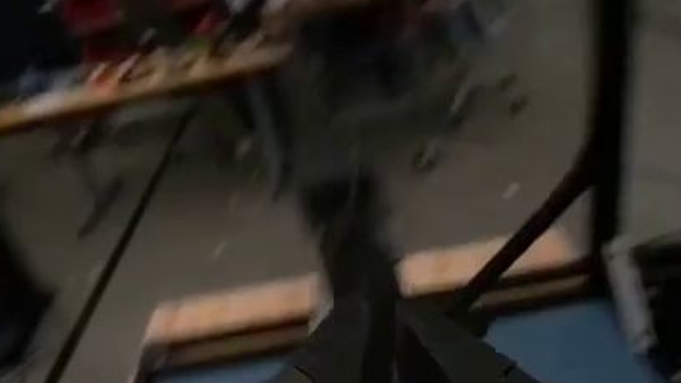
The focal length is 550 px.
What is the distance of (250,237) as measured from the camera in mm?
2754

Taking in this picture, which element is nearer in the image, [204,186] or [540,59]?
[204,186]

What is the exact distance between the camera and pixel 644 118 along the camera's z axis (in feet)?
9.777

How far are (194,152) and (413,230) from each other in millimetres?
1905

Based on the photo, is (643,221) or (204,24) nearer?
(643,221)

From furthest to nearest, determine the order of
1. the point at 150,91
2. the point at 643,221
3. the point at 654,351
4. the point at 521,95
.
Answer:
the point at 521,95, the point at 150,91, the point at 643,221, the point at 654,351

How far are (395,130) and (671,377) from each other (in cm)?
289.7

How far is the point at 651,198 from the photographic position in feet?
7.851

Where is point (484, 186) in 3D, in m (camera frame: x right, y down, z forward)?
(0.723, -0.023, 2.751)

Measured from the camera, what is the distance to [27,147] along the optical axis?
465.2cm

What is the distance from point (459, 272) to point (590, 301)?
208mm

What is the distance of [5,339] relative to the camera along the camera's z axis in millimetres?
2257

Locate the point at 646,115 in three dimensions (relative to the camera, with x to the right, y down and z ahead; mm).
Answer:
(1675, -413, 3010)

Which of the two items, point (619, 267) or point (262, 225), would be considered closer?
point (619, 267)

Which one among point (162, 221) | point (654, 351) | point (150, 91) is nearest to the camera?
point (654, 351)

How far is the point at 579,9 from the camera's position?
15.501 feet

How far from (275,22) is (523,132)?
4.996 feet

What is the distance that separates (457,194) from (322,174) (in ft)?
7.586

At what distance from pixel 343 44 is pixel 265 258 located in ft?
5.052

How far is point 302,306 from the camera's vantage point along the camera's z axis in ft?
3.007

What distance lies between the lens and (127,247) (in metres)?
2.932

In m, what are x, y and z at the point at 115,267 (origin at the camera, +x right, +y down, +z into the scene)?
(-1.165, 0.394, 2.788)

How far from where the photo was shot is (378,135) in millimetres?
3480
